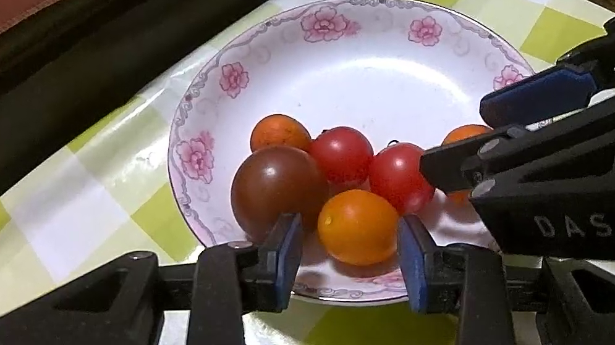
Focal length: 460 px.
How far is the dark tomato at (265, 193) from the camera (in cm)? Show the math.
Physical size ≈ 3.9 cm
Opposite edges: (231, 202), (325, 179)
Size in the image = √((325 - 231)² + (202 - 179)²) = 97 px
Distance from the camera = focal length · physical size / size in the image = 460 · 3.9 / 97 = 18.5 cm
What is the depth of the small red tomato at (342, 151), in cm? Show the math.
Physical size ≈ 2.8 cm
Opposite edges: (327, 129), (362, 180)
Size in the image = √((362 - 327)² + (180 - 129)²) = 62 px
Distance from the camera = focal length · physical size / size in the image = 460 · 2.8 / 62 = 20.8 cm
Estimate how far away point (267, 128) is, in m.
0.208
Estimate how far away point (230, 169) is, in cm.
22.1
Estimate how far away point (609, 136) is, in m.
0.088
